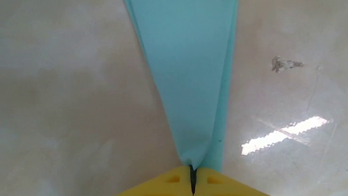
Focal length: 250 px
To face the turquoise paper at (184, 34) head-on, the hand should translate 0 centimetres to the left and 5 centimetres up.
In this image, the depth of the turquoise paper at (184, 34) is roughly 9 centimetres.
